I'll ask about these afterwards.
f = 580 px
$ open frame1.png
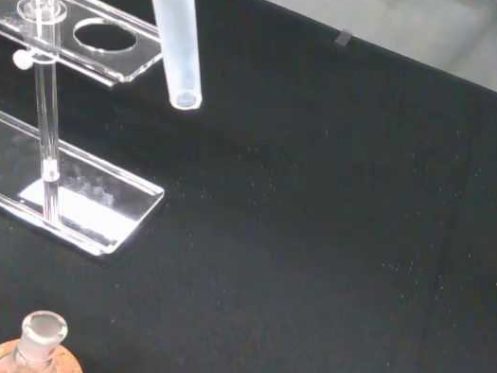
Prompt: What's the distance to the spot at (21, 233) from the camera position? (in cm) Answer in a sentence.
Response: That's 52.2 centimeters.

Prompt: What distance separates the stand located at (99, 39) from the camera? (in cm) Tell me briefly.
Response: 43.1 centimeters.

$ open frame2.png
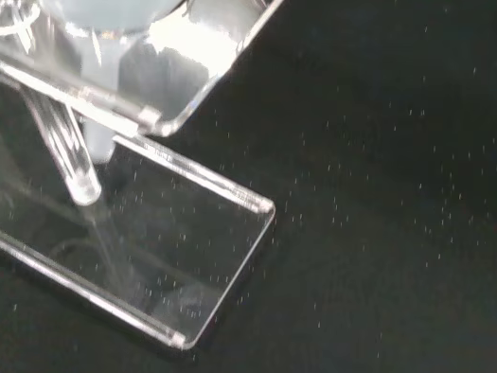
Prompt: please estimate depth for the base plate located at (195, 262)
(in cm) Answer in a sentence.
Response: The base plate located at (195, 262) sits about 32.5 centimeters away.

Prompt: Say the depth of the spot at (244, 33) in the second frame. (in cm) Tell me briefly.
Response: Looks like 16.3 centimeters.

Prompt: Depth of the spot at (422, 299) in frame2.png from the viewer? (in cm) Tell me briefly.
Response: 31.9 centimeters.

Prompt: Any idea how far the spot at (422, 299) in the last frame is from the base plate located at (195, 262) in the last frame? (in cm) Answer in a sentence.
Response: They're about 12.7 centimeters apart.

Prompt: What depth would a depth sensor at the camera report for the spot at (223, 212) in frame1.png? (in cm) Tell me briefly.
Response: About 58.5 centimeters from the camera.

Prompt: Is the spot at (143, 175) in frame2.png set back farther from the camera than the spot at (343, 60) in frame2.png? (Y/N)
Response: N

